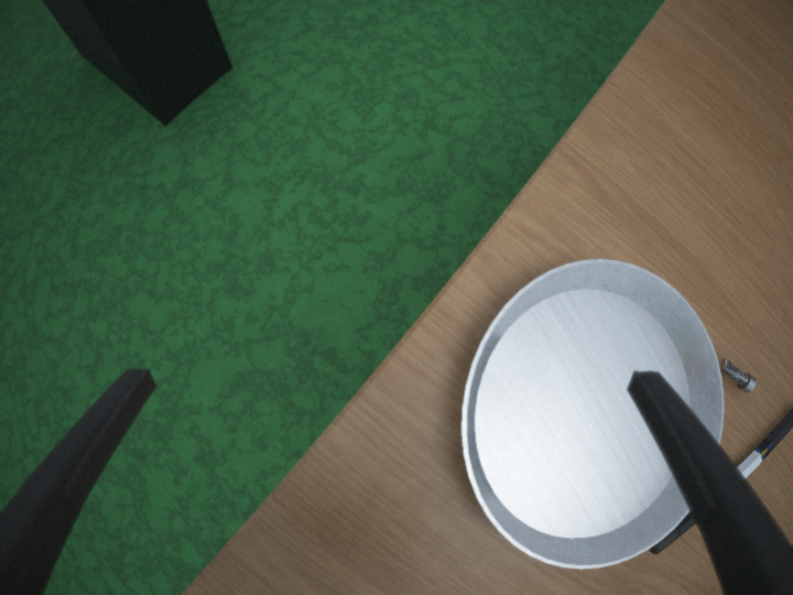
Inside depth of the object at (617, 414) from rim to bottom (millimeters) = 15
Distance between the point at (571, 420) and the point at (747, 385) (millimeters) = 104
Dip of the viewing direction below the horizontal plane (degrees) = 76
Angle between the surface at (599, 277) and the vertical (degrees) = 25
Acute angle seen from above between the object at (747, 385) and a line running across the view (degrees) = 31
